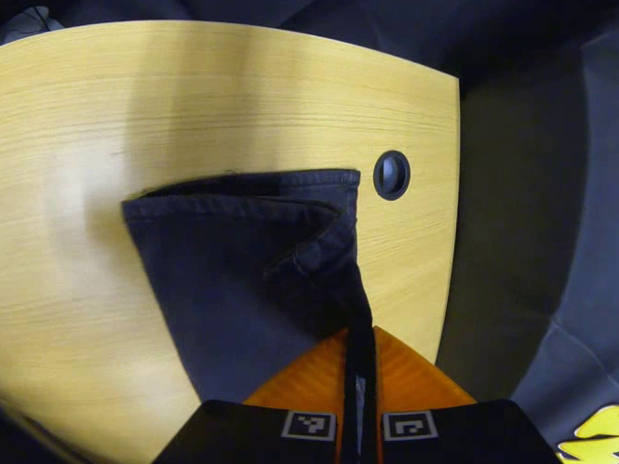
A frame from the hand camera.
Q1. i need the depth for the dark denim jeans at [239, 261]
Tell me briefly.
A1. Approximately 0.225 meters.

Q2. What is the distance between the spot at pixel [452, 249] and the dark denim jeans at [239, 261], measured point to point? Answer in a sentence.
A2. It's about 0.332 meters.

Q3. distance from camera to the spot at pixel [590, 185]? Tell me briefly.
A3. 0.175 meters or so.

Q4. Find the distance between the spot at pixel [130, 98] and the spot at pixel [173, 104]. Tell me briefly.
A4. Looks like 0.034 meters.

Q5. Estimate the camera's range to the spot at pixel [510, 239]. Tell me briefly.
A5. 0.286 meters, roughly.

